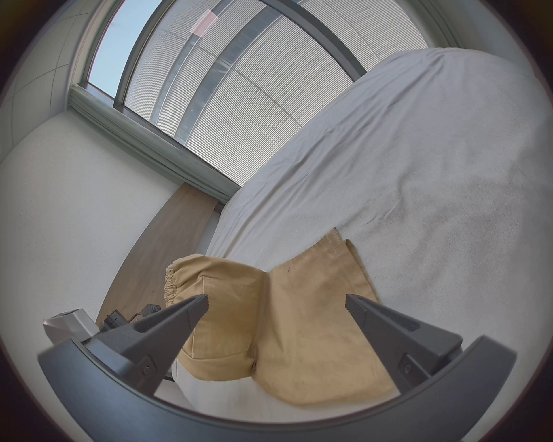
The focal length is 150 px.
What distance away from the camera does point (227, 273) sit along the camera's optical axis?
25.8 centimetres

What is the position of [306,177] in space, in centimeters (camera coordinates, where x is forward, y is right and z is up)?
(47.2, 9.9, 14.3)

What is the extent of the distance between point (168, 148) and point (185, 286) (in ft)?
4.44

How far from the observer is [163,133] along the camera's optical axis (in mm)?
1083

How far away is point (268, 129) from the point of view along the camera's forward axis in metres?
1.10

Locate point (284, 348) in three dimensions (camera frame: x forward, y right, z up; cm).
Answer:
(21.4, 1.5, -22.6)

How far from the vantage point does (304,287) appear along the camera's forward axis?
26.2 centimetres

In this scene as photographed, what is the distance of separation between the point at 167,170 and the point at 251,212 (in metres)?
1.10

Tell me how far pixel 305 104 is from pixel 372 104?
2.459 ft

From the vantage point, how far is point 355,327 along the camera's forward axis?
0.16 m

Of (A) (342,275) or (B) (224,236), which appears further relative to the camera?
(B) (224,236)

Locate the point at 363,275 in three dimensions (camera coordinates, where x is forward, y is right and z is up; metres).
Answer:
(0.182, 0.121, -0.075)

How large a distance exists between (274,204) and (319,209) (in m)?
0.24

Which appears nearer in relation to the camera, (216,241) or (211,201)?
(216,241)

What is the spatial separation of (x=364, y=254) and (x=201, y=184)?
56.07 inches

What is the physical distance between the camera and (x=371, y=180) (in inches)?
10.23

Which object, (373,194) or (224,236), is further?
(224,236)

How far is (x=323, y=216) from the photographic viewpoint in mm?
323

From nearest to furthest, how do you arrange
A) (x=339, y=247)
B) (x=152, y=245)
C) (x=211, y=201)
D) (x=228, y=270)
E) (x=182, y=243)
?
(x=339, y=247) < (x=228, y=270) < (x=152, y=245) < (x=182, y=243) < (x=211, y=201)

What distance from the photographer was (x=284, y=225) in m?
0.42

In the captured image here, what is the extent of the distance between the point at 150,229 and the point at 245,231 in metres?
0.82

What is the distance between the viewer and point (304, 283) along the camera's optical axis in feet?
0.87

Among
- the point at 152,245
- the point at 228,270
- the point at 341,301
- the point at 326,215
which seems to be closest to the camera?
the point at 341,301
